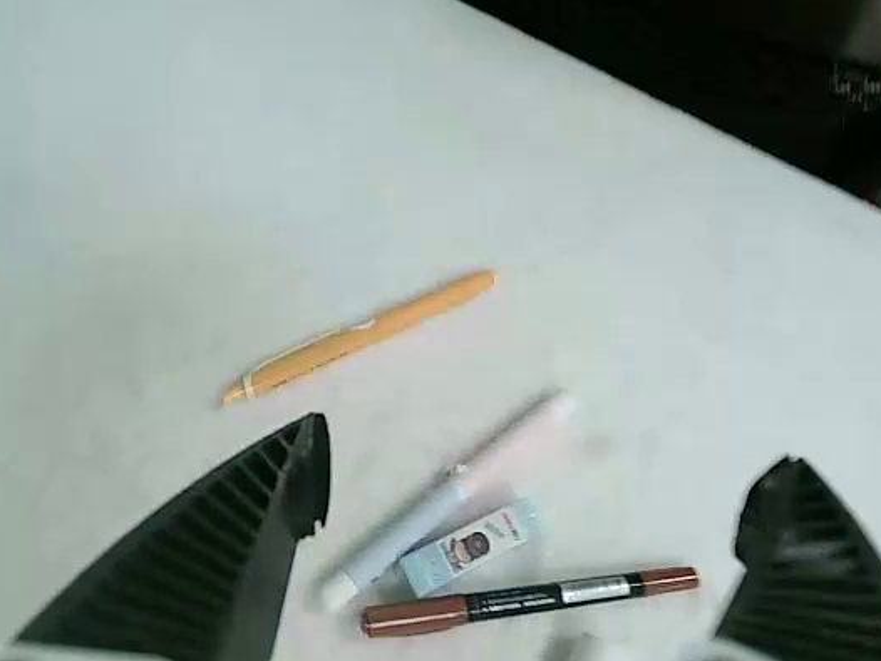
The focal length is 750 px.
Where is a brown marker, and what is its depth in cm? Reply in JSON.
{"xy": [533, 596], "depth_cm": 29.5}
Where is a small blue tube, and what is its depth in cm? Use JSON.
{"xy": [468, 549], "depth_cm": 30.6}
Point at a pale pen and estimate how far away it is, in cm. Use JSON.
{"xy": [451, 494], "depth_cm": 31.5}
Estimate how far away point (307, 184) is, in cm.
37.3
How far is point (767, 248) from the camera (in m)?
0.380
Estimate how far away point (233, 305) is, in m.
0.344
